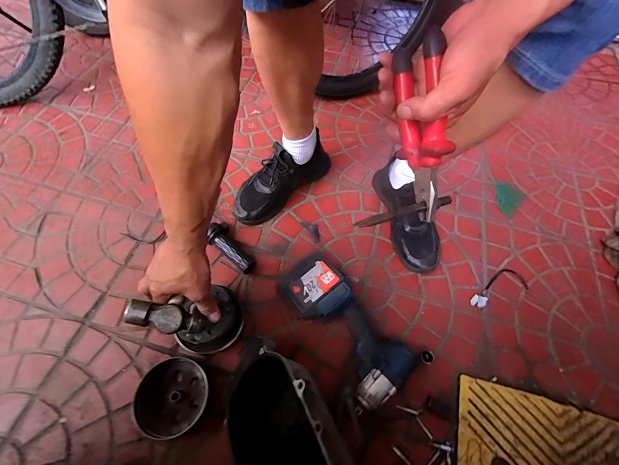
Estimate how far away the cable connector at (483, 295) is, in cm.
63.4
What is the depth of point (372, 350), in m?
0.520
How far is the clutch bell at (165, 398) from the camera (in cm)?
50.4
